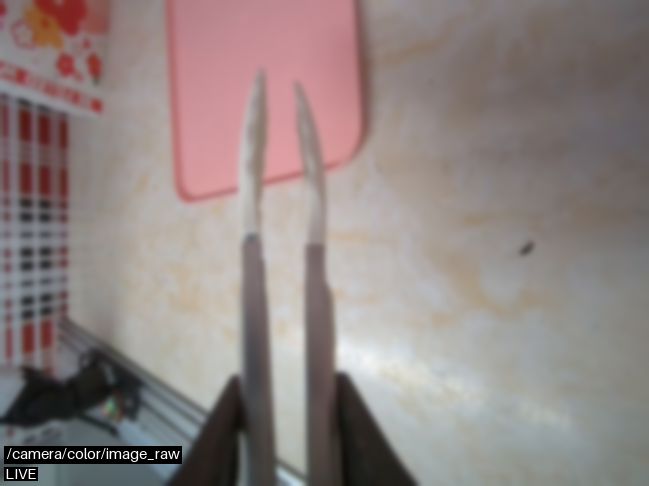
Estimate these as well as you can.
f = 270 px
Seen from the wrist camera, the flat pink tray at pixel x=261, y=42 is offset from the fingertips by 0.9 inches left.
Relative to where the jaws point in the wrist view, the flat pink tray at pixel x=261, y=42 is 5.2 inches up.
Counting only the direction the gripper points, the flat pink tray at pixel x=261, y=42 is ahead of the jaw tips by 11.6 inches.
